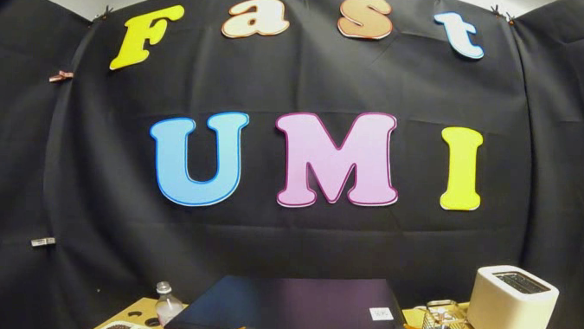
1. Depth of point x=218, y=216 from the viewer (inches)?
32.3
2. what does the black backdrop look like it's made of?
some kind of fabric
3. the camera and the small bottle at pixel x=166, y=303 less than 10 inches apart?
no
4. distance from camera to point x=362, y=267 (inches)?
30.7
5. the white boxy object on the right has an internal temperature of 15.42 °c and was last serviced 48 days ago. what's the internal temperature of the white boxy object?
its internal temperature is 15.42 °c.
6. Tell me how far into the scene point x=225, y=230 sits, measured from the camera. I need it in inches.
32.0
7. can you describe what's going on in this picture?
a black cloth backdrop hangs behind a table, with big colorful letters on it spelling "fast umi". along the bottom there's a dark flat box-like thing, a clear bottle, a glass container and a white boxy object. clips are holding onto the cloth in a few spots.
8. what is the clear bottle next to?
it's next to the big dark flat box-like thing, on its left side.
